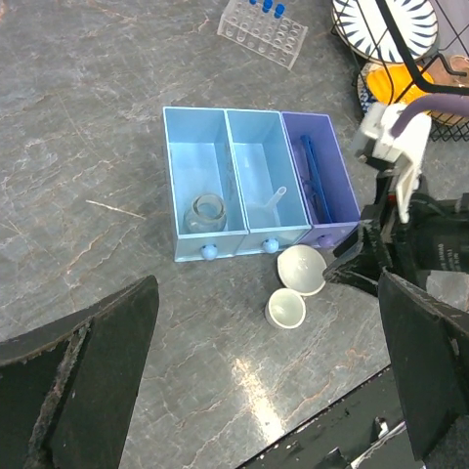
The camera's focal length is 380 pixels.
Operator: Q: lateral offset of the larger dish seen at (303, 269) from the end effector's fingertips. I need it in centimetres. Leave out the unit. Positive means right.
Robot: 4.2
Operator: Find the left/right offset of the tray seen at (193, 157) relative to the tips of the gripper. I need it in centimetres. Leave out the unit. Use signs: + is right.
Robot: -10.1
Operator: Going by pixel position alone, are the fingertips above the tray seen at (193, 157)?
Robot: no
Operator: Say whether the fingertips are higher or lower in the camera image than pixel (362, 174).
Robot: lower
